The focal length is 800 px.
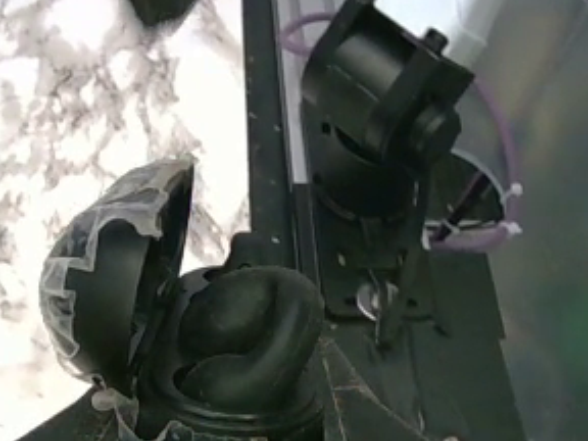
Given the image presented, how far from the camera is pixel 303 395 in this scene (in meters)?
0.10

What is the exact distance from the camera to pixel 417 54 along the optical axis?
42.2 cm

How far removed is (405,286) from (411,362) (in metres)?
0.05

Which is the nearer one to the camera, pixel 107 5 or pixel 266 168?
pixel 266 168

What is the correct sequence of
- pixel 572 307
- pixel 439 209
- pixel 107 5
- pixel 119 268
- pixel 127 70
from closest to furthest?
pixel 119 268
pixel 572 307
pixel 439 209
pixel 127 70
pixel 107 5

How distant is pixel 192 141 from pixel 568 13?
0.38 metres

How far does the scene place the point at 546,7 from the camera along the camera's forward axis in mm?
732

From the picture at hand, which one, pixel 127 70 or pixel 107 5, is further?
pixel 107 5

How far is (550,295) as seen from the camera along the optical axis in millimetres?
528

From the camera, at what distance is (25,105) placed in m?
0.56

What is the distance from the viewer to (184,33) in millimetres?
636

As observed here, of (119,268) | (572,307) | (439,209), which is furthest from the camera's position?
(439,209)

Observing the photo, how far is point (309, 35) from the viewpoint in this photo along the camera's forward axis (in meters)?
0.65

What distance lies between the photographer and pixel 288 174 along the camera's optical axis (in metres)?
0.56

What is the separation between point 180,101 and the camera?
0.59 meters

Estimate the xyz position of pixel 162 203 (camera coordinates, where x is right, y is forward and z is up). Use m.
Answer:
(-0.016, 0.099, 0.002)

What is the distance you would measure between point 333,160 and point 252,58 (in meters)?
0.16

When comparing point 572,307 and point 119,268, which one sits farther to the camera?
point 572,307

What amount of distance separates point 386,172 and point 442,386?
0.13 metres

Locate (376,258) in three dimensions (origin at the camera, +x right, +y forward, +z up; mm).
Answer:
(53, 515, -25)

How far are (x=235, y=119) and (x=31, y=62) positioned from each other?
0.516 feet

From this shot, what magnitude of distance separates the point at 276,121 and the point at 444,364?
0.22 metres

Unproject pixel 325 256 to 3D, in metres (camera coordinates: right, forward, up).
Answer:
(0.020, 0.512, -0.023)
